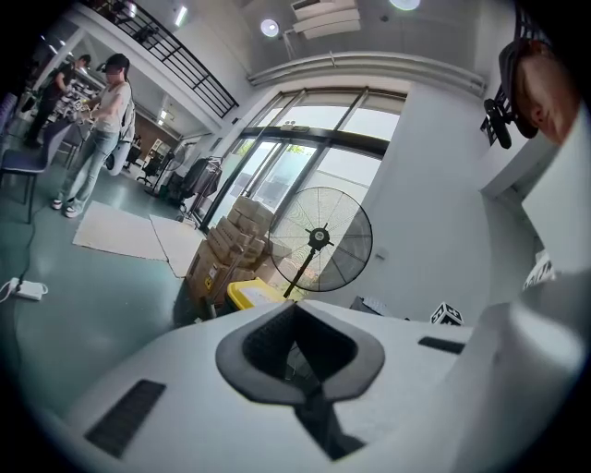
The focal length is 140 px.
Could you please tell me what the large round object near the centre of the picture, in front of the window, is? A black standing fan
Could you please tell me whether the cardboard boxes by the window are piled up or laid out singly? The cardboard boxes are piled up on top of one another.
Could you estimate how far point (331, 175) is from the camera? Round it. Roughly 195cm from the viewpoint.
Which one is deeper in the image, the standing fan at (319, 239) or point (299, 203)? Point (299, 203), it's more distant.
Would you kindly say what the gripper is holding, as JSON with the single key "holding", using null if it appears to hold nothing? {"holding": null}
